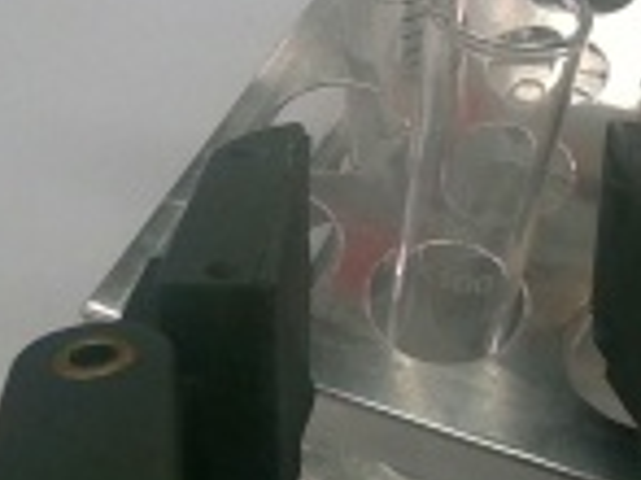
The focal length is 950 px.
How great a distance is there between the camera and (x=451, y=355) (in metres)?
0.107

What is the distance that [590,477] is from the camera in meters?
0.098

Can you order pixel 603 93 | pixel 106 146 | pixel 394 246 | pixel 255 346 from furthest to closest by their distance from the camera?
pixel 106 146, pixel 603 93, pixel 394 246, pixel 255 346

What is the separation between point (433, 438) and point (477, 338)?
0.012m

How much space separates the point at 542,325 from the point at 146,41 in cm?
18.3

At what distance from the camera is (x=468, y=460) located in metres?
0.104

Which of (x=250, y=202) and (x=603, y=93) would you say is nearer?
(x=250, y=202)

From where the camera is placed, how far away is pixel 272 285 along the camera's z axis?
0.074 metres

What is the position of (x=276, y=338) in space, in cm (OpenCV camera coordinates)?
(-0.3, 0.8, 7.5)

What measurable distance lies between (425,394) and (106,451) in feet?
0.163

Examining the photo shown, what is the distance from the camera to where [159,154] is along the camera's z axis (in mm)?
234

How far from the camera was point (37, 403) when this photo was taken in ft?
0.222

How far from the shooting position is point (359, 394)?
106 millimetres

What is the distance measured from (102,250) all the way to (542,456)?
137 millimetres

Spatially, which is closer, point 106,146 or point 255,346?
point 255,346

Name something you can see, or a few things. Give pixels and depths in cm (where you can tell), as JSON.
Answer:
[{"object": "metal rack", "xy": [512, 456], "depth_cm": 10.0}, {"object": "uncapped clear tube", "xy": [490, 159]}]

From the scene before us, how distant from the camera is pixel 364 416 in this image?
0.350ft

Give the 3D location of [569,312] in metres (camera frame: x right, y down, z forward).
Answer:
(0.028, 0.008, 0.107)
